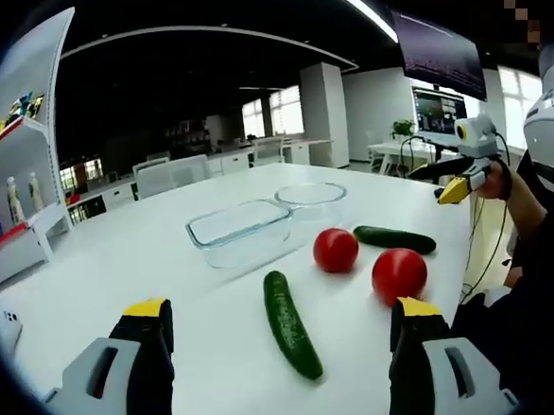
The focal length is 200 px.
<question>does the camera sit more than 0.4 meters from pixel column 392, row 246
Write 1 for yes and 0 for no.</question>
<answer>0</answer>
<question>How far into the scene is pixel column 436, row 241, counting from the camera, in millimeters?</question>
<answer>approx. 294 millimeters</answer>
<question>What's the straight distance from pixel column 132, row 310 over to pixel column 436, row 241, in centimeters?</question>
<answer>approx. 44.2 centimeters</answer>
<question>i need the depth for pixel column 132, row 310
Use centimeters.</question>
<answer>approx. 7.1 centimeters</answer>
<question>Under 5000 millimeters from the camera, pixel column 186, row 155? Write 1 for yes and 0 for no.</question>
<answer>1</answer>
